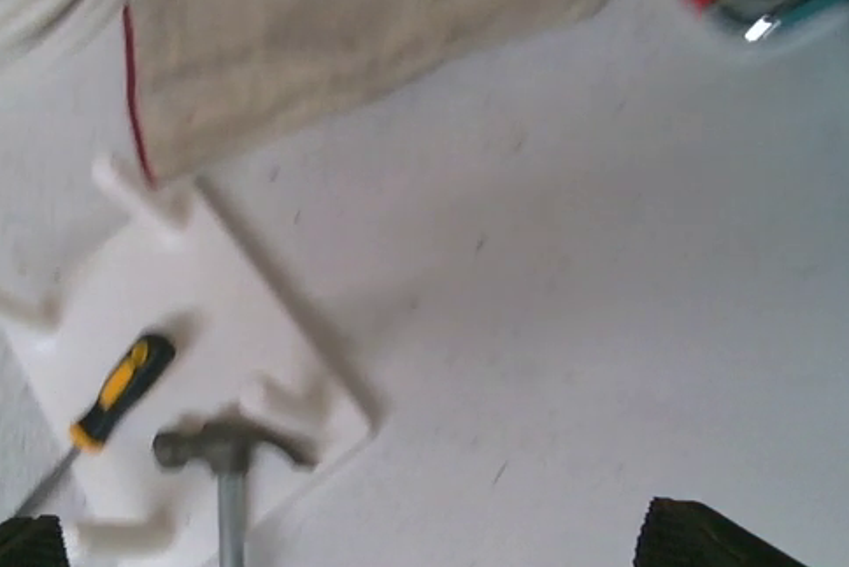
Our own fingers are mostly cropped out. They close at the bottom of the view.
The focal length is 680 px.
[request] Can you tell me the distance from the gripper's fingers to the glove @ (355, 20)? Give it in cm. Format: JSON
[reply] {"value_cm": 29}
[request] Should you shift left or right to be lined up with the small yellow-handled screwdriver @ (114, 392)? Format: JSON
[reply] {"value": "left"}
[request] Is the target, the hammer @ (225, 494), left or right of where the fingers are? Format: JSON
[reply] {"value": "left"}
